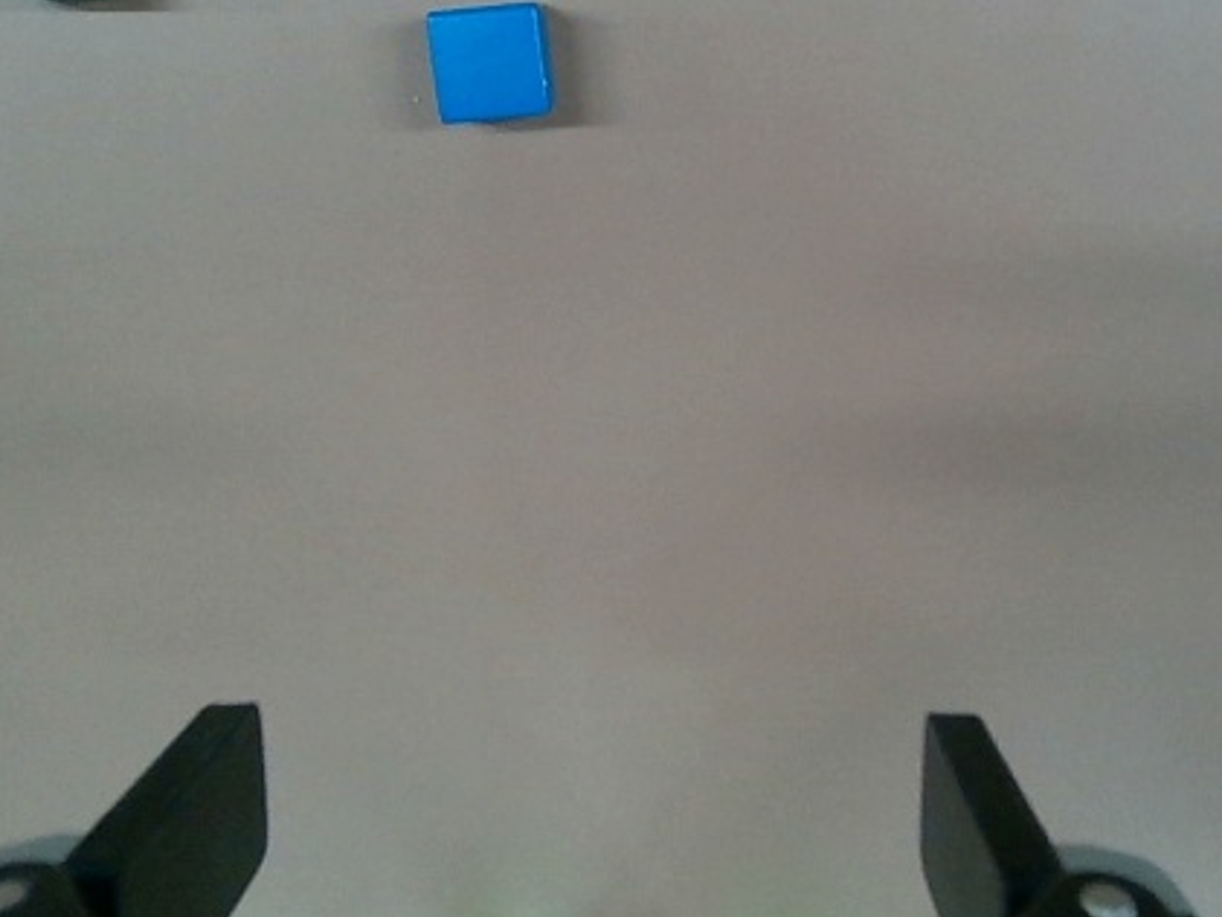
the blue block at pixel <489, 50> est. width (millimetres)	52
